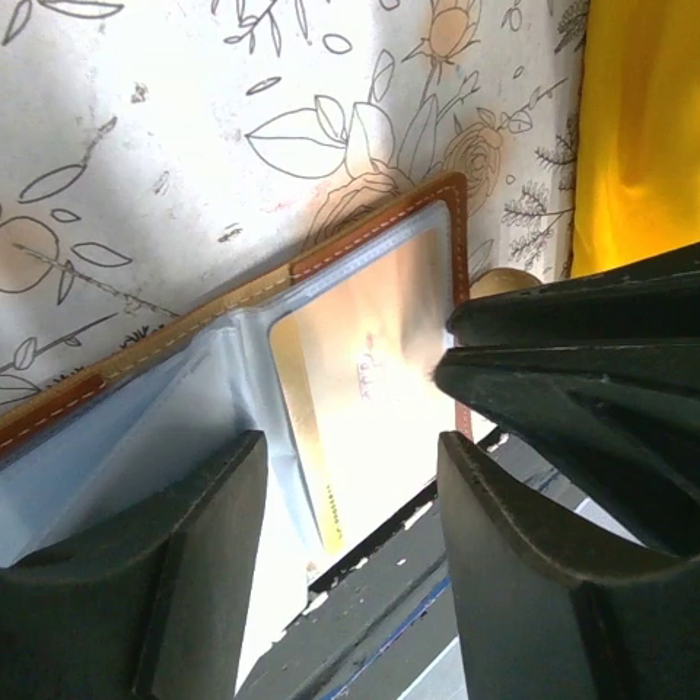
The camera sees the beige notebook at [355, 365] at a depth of 16.7 centimeters.
